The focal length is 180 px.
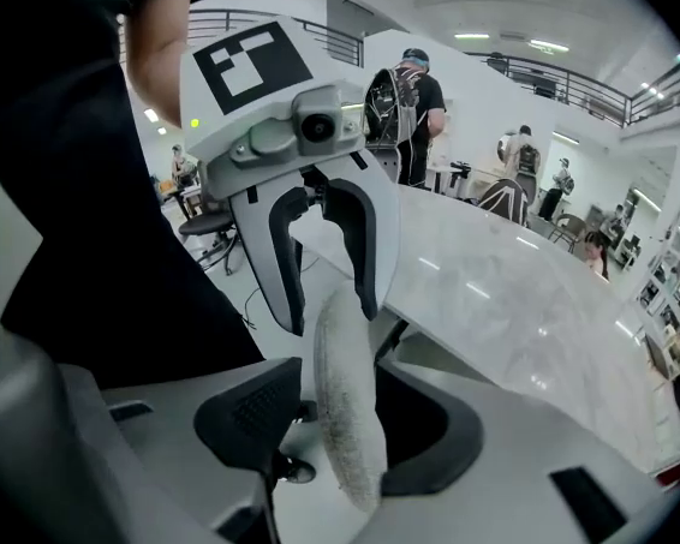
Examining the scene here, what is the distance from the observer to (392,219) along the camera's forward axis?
0.13 meters

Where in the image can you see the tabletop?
[519, 305]

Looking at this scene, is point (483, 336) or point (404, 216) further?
point (404, 216)

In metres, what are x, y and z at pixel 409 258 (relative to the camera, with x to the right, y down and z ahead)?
(0.130, -0.025, 0.330)

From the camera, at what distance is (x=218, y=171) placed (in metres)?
0.12

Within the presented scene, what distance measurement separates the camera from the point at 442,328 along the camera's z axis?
0.21 metres

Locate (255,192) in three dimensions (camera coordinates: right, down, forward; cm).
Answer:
(-6.3, -5.9, 12.2)

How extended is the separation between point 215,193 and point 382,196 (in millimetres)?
130

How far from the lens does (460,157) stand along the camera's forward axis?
8.915 feet

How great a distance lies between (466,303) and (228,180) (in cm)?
32.4

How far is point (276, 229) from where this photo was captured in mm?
124

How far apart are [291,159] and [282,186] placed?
0.076ft

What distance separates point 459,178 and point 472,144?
0.68 m

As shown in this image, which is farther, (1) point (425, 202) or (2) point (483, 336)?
(1) point (425, 202)

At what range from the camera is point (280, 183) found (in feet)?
0.40

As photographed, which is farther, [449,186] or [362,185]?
[449,186]

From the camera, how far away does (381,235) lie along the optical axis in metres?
0.13

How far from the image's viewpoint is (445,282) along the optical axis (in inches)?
10.85
